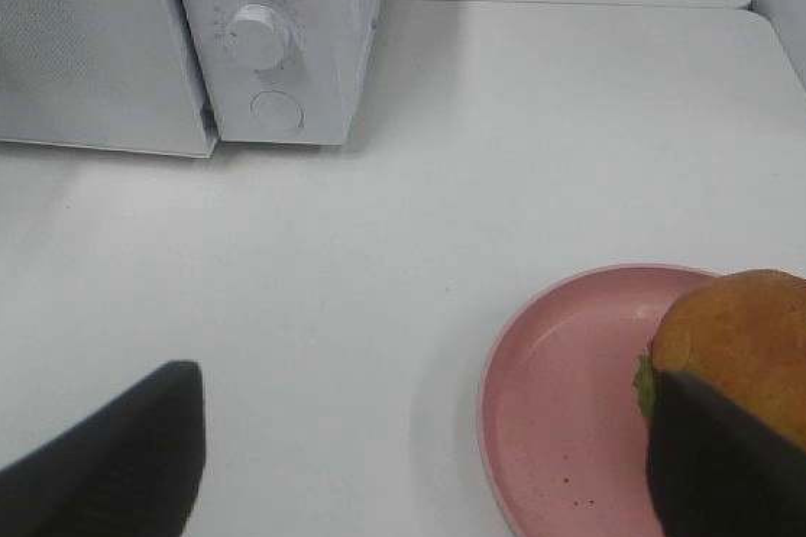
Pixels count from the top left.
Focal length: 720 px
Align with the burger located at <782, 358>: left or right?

right

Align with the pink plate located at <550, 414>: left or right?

right

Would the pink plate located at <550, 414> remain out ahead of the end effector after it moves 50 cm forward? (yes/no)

No

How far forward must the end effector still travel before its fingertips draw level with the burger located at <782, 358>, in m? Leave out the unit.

0.151

